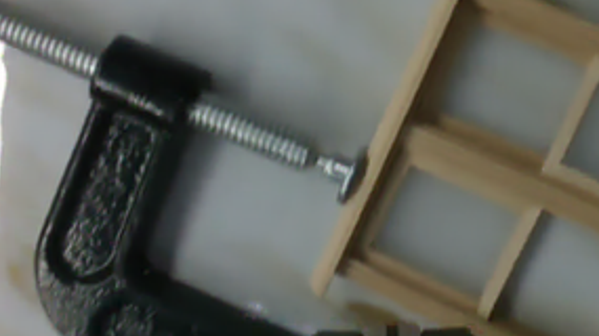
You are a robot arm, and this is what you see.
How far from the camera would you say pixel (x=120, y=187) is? The camera sees pixel (x=120, y=187) at a depth of 394 mm.
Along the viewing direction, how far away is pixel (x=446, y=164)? Pixel (x=446, y=164) appears at a camera distance of 363 mm.
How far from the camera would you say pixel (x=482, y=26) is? The range from the camera to pixel (x=482, y=26) is 357 mm.
